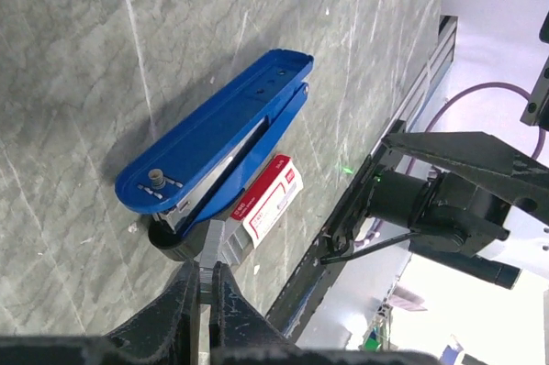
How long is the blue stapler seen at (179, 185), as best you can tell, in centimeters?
roughly 14.4 centimeters
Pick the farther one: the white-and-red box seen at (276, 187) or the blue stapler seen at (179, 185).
the white-and-red box
